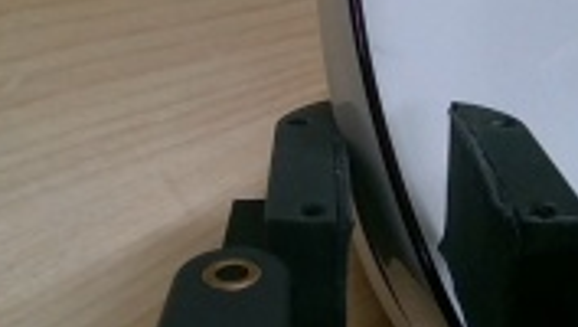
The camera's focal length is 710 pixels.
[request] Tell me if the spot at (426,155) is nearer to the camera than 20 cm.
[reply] Yes.
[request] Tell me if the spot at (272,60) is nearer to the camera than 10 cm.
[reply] No.
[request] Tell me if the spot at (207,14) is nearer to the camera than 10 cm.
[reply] No.
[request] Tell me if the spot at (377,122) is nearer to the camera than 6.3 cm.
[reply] No.
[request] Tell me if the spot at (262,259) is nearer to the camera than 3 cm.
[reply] No.
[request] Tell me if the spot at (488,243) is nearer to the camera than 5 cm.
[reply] No.
